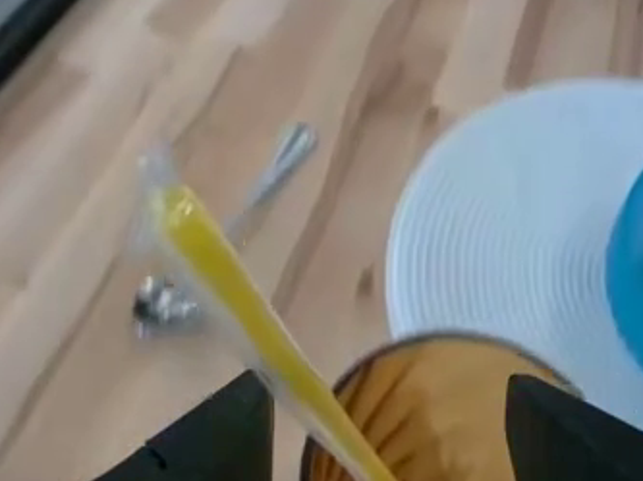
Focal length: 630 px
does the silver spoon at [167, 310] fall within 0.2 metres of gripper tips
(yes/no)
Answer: no
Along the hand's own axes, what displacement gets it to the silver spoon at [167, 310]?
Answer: left: 0.109 metres, down: 0.075 metres, forward: 0.230 metres
